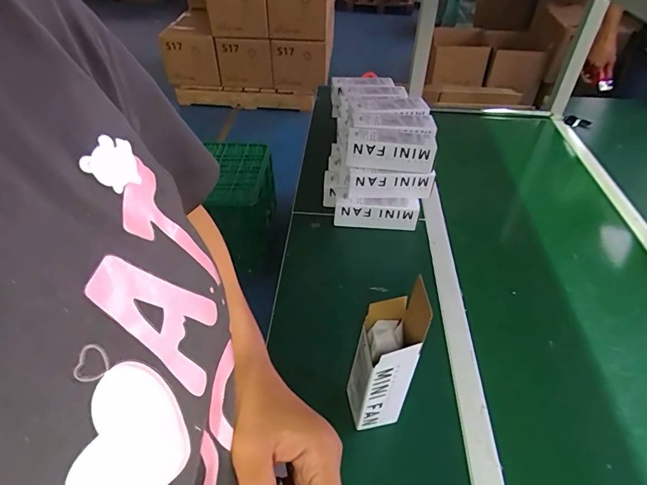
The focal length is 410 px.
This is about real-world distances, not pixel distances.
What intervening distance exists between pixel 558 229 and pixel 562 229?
14 mm

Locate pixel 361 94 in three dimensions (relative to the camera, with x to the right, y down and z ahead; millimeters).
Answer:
(104, -402, 1118)

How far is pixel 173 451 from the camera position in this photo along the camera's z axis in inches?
7.07

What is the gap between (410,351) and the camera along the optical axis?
0.46m

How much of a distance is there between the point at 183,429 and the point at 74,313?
0.07 metres

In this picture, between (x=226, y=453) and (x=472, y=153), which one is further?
(x=472, y=153)

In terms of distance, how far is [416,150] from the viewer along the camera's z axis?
80.9 cm

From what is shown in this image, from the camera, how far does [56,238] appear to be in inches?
6.59

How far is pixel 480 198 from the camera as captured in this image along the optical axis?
1.46m

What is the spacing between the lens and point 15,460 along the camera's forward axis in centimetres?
13.7

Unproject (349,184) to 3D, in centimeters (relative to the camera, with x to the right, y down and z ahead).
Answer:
(5.6, -12.2, 86.6)

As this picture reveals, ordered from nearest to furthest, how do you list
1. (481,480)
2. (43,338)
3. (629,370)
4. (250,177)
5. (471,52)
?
(43,338) < (481,480) < (629,370) < (250,177) < (471,52)

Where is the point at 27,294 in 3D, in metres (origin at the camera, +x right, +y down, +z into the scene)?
(-0.110, 0.019, 0.153)

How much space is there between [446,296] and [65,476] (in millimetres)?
691

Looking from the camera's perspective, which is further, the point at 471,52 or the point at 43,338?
the point at 471,52

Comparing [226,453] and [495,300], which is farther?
[495,300]

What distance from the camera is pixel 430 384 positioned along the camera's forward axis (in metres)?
0.67

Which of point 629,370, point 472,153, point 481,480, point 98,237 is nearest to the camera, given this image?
point 98,237

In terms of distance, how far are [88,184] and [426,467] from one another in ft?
1.87

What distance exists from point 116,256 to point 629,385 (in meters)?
0.77

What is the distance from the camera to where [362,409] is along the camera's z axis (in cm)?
52.6

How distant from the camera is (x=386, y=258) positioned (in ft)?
2.80

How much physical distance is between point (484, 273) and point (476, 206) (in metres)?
0.72
